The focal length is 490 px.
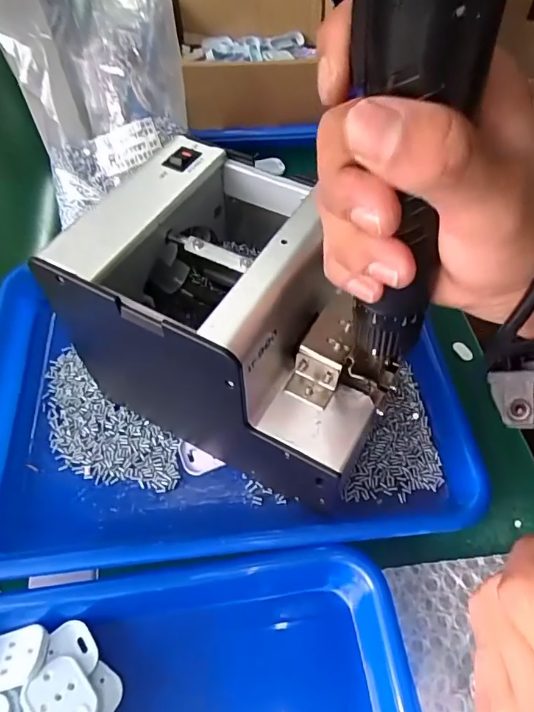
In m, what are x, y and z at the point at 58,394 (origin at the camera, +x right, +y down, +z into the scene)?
(-0.154, 0.028, 0.358)

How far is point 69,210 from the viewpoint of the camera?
0.40 metres

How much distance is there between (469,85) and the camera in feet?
0.50

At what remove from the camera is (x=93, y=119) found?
0.39 meters

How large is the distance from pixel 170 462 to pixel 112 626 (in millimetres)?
100

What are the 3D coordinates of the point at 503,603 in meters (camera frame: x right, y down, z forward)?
(0.084, 0.088, 0.174)

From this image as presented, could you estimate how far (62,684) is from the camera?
24.9 centimetres

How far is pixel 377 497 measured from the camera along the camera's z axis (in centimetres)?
32.1

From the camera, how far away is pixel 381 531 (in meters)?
0.29

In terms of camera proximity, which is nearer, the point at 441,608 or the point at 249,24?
the point at 441,608

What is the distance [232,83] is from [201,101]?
44 millimetres

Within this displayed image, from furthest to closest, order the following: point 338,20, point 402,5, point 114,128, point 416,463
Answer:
point 114,128, point 416,463, point 338,20, point 402,5

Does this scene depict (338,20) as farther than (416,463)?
No

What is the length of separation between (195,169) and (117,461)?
7.72 inches

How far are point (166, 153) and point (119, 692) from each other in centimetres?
29.9

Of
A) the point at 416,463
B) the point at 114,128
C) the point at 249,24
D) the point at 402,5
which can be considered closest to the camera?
the point at 402,5

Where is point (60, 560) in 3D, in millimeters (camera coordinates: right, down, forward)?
(-117, 116, 275)

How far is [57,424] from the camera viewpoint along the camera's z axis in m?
0.34

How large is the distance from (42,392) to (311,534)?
0.719 ft

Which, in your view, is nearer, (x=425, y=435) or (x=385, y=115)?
(x=385, y=115)

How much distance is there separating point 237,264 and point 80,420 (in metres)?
0.17

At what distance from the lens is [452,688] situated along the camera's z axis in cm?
26.6

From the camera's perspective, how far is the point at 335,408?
269mm
